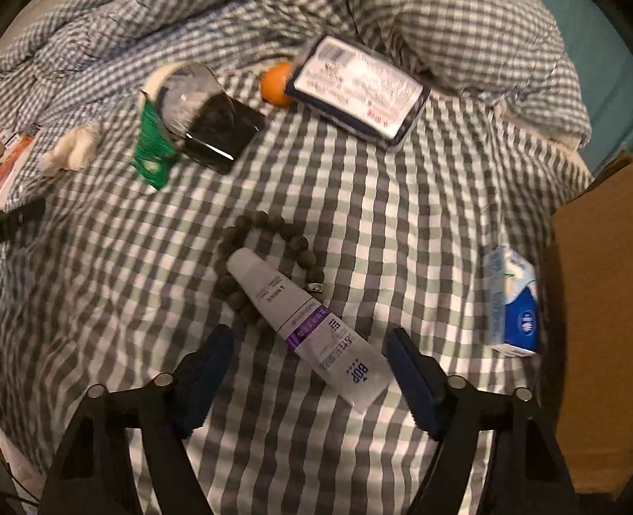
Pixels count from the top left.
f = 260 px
1. In terms of distance to the camera, which is greater: the blue-and-white packet at column 512, row 303 or the spot at column 202, row 115?
spot at column 202, row 115
2. Pick the nearer of the checked bed cover at column 394, row 216 and the white tube at column 307, row 328.
white tube
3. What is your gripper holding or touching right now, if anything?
Nothing
4. Give me the direct distance from the white tube at column 307, row 328 to the checked bed cover at column 394, row 216. (Unit: centimeters) No need to be exact. Digits only.
11
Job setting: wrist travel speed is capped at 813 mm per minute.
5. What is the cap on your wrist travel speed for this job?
813 mm per minute
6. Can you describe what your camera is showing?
A checked bed cover is scattered with small items, including a white tube, a dark beaded bracelet, some packets and something orange, with a cardboard box at the right.
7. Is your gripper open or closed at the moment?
Your gripper is open.
